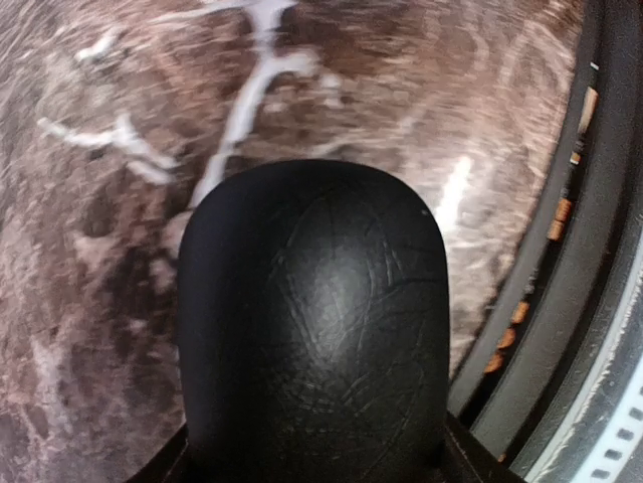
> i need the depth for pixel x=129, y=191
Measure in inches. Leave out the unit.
4.0
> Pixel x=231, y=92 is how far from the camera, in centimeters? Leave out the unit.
10.1
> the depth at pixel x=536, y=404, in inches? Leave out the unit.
3.9
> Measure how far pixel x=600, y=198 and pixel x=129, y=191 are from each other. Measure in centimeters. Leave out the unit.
17.0
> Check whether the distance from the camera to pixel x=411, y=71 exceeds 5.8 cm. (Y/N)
Y
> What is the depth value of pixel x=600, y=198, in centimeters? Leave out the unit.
9.9
